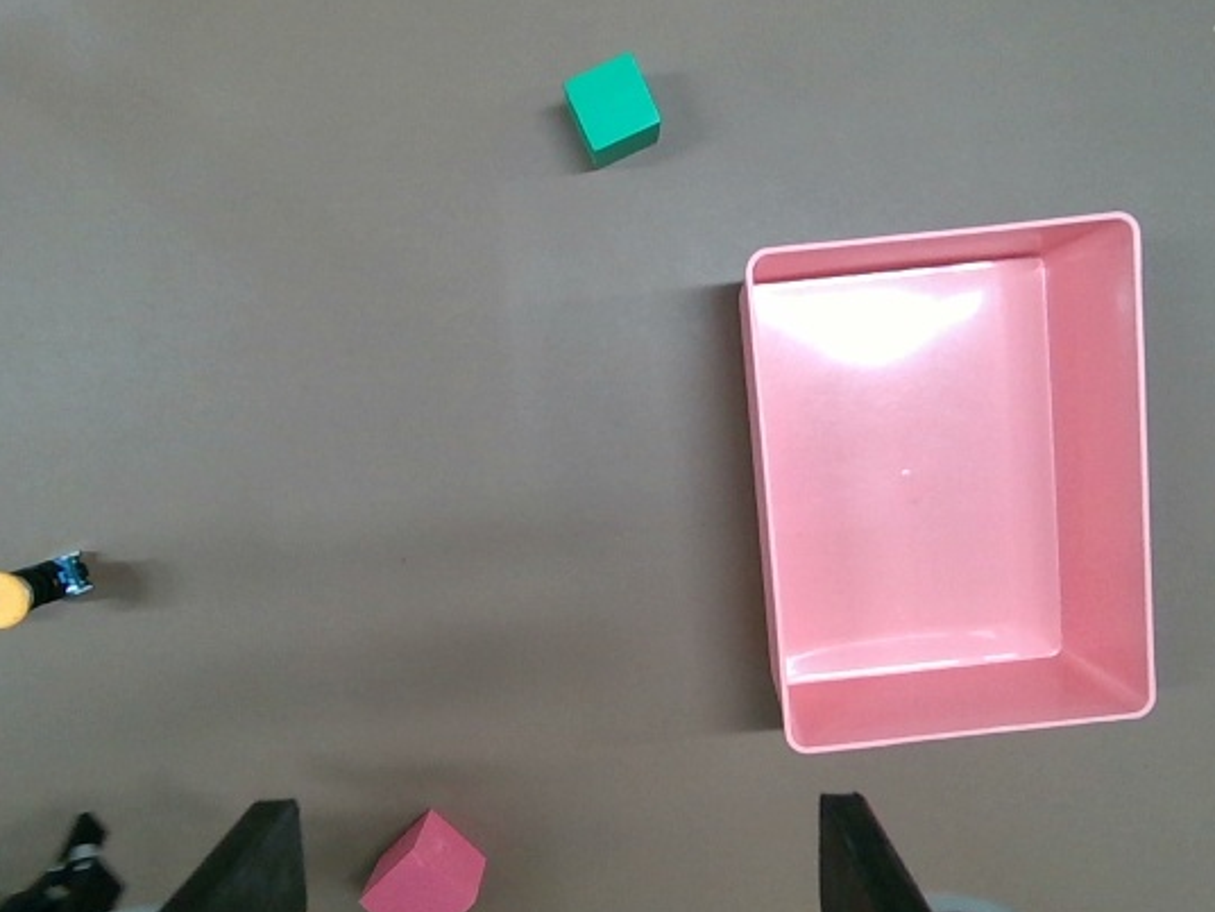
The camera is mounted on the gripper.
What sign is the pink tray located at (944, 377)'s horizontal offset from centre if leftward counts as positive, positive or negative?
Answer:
negative
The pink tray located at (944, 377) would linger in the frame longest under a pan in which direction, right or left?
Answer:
right
